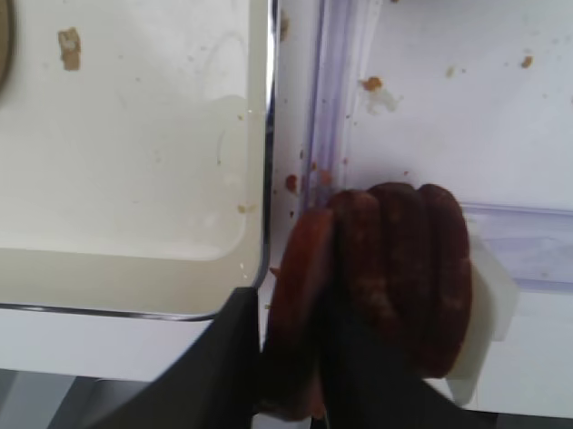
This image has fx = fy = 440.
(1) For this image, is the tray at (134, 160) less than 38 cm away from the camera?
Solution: yes
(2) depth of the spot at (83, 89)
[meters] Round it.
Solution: That's 0.15 m.
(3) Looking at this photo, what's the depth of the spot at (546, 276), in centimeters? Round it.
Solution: It's 18 cm away.
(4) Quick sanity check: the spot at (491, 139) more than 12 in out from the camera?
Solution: no
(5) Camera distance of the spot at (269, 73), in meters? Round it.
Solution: The spot at (269, 73) sits about 0.13 m away.
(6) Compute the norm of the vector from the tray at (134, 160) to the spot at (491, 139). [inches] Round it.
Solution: About 5 in apart.
